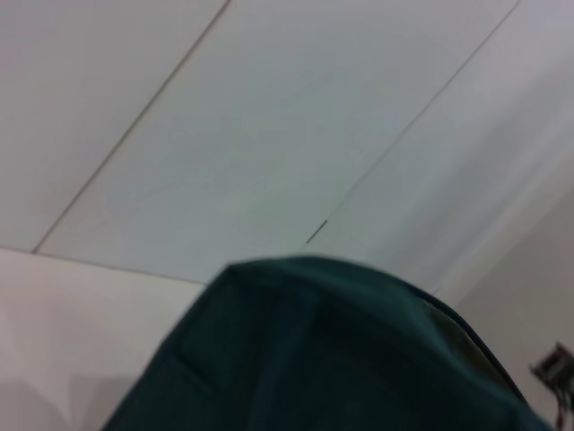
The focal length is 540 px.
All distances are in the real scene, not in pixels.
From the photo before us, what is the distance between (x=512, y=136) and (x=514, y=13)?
1.145 feet

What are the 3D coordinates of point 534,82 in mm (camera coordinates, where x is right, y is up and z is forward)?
(412, 221, 897)

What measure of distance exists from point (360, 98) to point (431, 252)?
64.1 cm

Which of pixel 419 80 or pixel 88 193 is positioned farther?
pixel 419 80

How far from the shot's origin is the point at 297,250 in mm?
771

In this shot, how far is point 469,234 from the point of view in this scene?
126.3cm

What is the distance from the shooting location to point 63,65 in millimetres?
369

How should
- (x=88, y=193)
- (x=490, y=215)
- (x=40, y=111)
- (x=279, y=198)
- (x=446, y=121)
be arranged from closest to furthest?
(x=40, y=111), (x=88, y=193), (x=279, y=198), (x=446, y=121), (x=490, y=215)

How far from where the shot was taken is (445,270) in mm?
1337

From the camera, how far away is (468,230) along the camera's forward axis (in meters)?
1.230

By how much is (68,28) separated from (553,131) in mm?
1052

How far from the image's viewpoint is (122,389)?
40.6 centimetres

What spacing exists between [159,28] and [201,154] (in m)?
0.140

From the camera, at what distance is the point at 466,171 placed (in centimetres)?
98.2

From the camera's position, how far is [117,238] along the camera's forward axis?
517mm

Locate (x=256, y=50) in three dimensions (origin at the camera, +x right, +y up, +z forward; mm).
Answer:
(-21, 143, 468)

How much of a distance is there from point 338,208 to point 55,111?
1.471 feet

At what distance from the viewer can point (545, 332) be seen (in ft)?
5.334

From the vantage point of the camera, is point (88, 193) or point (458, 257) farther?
point (458, 257)

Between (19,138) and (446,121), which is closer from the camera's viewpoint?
(19,138)

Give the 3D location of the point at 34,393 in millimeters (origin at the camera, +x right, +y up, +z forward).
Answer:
(-153, -109, 341)

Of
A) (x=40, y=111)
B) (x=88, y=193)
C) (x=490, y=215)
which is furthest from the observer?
(x=490, y=215)

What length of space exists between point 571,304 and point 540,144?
0.701 m
